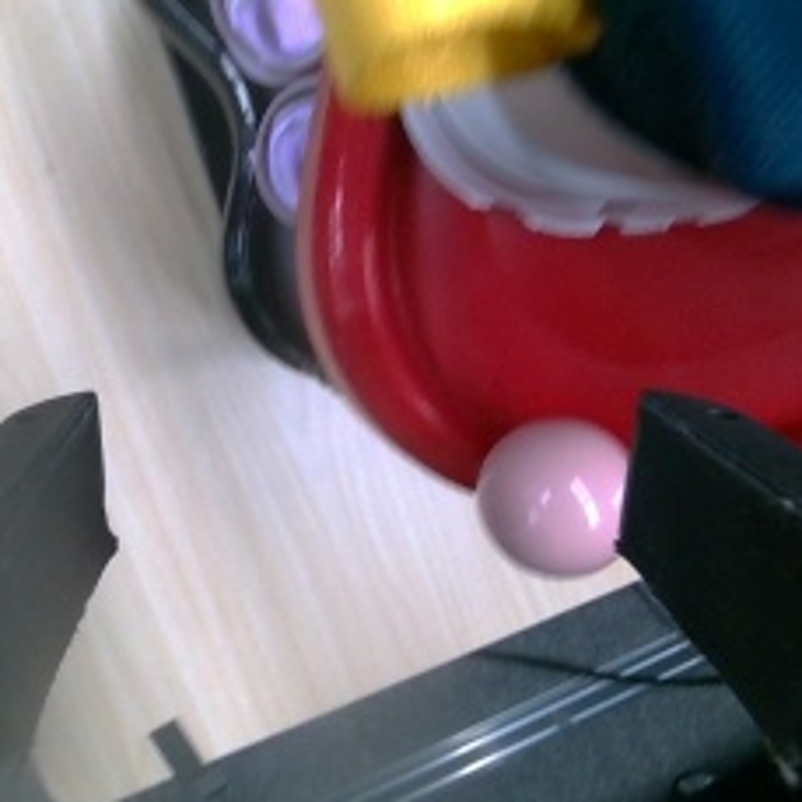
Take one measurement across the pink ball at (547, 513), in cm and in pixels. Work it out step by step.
Real size: about 2.9 cm
Edges: (539, 571), (560, 422)
Size in pixels = sqrt((560 - 539)^2 + (571 - 422)^2) = 150 px
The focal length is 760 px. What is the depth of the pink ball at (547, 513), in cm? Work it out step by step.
Distance from the camera = focal length * real size / size in pixels = 760 * 2.9 / 150 = 14.7 cm
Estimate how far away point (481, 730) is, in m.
1.317
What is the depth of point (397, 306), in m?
0.167
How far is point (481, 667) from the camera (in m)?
1.298
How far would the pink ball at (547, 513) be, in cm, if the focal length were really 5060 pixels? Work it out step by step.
Distance from the camera = focal length * real size / size in pixels = 5060 * 2.9 / 150 = 97.8 cm
